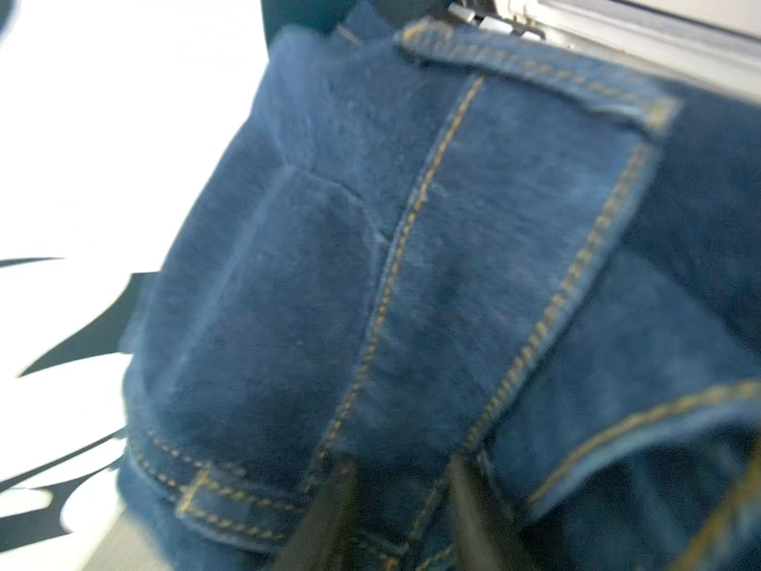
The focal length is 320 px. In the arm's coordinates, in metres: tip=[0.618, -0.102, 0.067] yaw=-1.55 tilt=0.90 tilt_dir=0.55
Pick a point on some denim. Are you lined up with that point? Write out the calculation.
Denim: pixel (516, 254)
Where the gripper would land if lowered vertically: (403, 471)
Offset right in the picture ≈ 0.041 m
Offset up in the picture ≈ 0.050 m
Picture right, in the arm's axes = (cos(yaw), sin(yaw)) = (cos(-1.55), sin(-1.55)) = (0.021, -1.000)
Picture up, in the arm's axes = (-sin(yaw), cos(yaw)) = (1.000, 0.021)
Move = offset right × picture right + offset up × picture up = 0.041 × (0.021, -1.000) + 0.050 × (1.000, 0.021) = (0.051, -0.040) m
Target = tip + move = (0.618, -0.102) + (0.051, -0.040) = (0.669, -0.142) m
Distance to move = √(0.051² + (-0.040)²) = 0.065 m
Lined up (within 0.02 m)? 0.065 ≥ 0.02, so no
